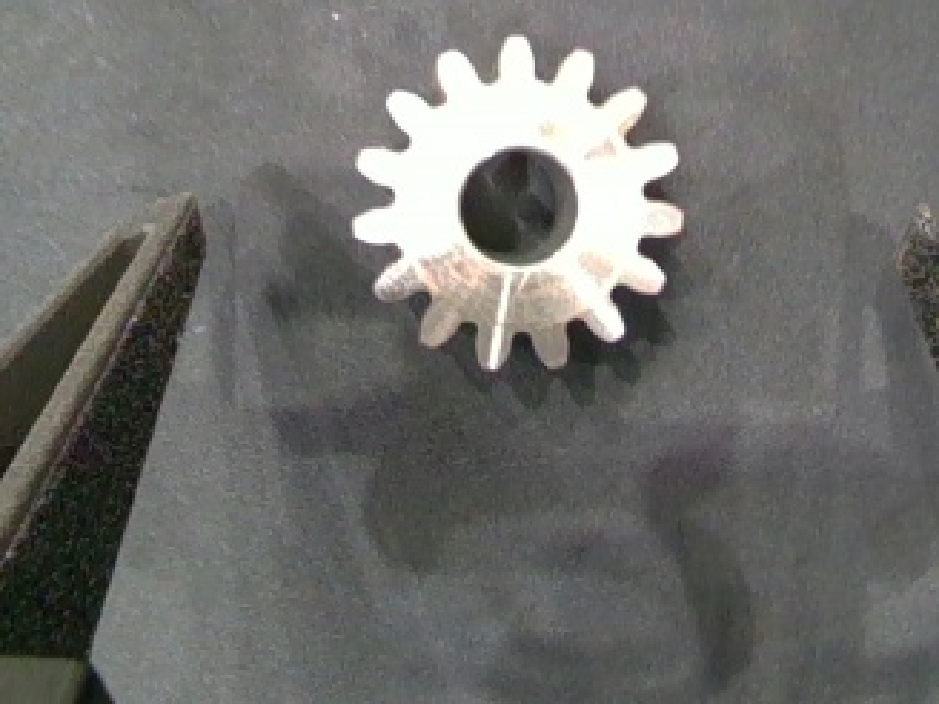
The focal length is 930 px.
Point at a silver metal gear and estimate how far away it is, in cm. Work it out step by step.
Pixel: (516, 296)
Endpoints: (509, 38), (523, 330)
Span in the image = √((523 − 509)² + (330 − 38)²) = 292 px
Real span ≈ 3.7 cm
Depth = focal length × real span / span in the image = 930 × 3.7 / 292 = 11.8 cm
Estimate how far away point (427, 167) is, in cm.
11.6
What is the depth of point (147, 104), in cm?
13.9
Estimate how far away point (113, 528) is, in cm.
9.6
